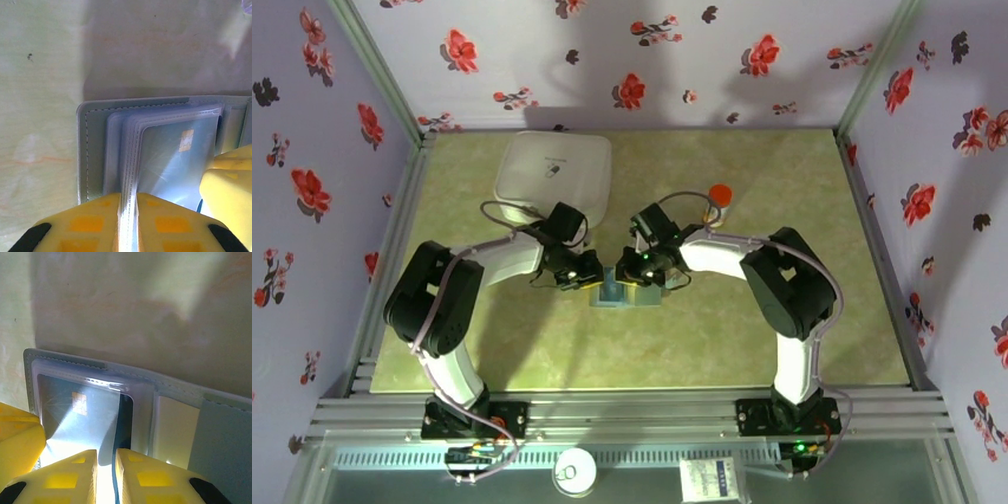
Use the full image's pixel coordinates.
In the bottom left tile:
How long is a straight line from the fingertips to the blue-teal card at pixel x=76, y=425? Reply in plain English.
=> The fingertips are 0.9 inches from the blue-teal card at pixel x=76, y=425.
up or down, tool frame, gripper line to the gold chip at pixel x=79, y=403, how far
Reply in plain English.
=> Nudge it 0.8 inches up.
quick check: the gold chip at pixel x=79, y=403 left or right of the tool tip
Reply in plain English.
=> It's left for the gold chip at pixel x=79, y=403.
